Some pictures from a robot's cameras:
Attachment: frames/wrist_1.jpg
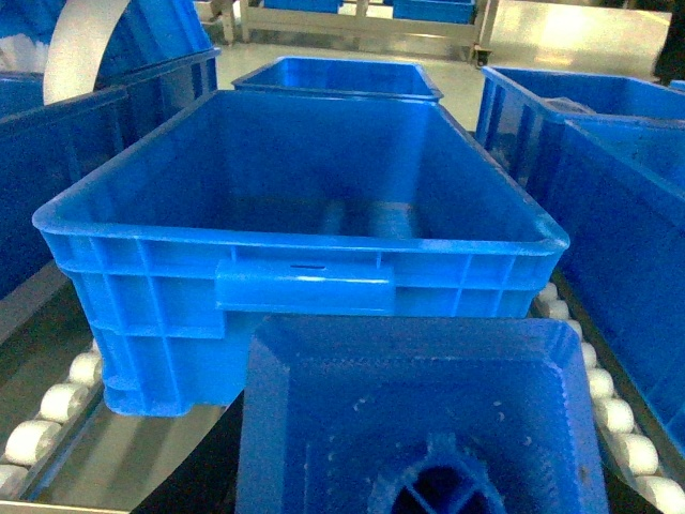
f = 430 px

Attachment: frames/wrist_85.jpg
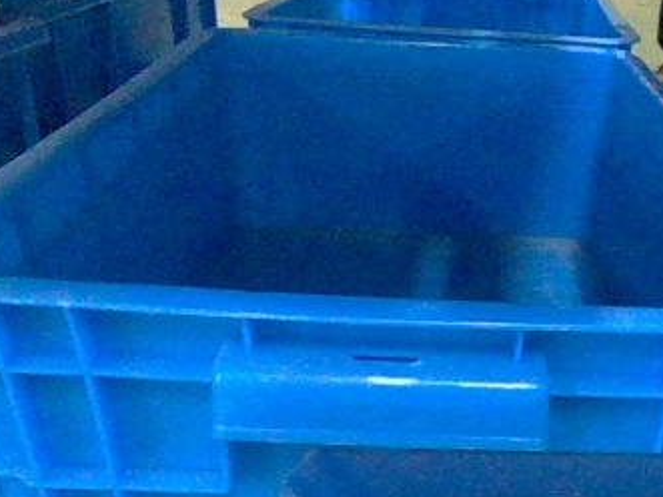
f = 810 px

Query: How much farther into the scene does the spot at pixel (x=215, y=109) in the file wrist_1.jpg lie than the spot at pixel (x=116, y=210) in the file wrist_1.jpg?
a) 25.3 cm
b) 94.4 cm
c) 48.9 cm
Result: a
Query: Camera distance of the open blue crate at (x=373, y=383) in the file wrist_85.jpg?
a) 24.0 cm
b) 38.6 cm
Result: a
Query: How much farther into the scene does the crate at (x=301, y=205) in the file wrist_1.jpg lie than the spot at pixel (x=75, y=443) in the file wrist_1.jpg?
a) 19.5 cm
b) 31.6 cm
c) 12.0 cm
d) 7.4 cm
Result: b
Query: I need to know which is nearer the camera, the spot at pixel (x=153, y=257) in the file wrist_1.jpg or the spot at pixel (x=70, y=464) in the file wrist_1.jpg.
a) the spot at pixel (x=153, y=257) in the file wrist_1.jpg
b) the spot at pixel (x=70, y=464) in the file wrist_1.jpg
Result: a
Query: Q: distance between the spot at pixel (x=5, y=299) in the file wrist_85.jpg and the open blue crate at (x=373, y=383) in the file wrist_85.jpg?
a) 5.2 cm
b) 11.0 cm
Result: b
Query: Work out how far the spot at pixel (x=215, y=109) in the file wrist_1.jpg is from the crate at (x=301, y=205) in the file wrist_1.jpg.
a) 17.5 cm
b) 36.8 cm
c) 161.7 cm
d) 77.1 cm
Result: a
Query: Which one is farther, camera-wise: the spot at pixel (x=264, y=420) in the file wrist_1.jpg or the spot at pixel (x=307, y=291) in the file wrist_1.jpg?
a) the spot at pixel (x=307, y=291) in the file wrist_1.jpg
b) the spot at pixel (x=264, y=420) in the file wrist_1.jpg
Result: a
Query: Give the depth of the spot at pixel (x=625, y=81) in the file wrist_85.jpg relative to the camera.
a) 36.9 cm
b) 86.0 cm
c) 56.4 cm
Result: c
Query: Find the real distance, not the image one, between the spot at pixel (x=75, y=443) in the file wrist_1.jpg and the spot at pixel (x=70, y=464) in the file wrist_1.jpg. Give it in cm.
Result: 1.8 cm
